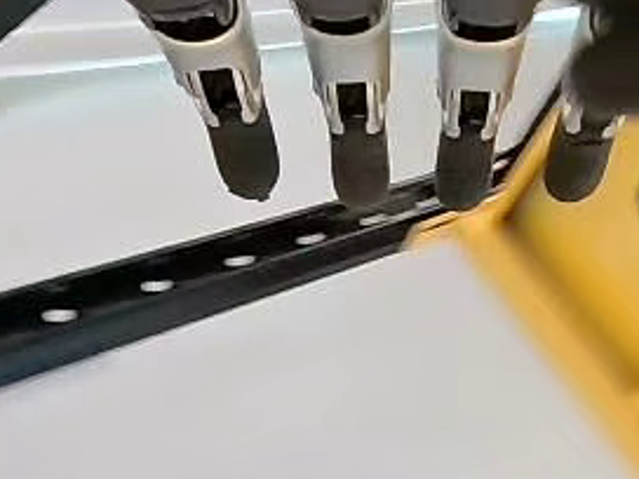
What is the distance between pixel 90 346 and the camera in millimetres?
409

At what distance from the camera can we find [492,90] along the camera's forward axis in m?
0.198

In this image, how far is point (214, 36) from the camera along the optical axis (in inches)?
6.37

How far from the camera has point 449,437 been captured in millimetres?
762

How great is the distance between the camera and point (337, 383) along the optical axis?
76.1 centimetres

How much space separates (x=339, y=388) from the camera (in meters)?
0.758
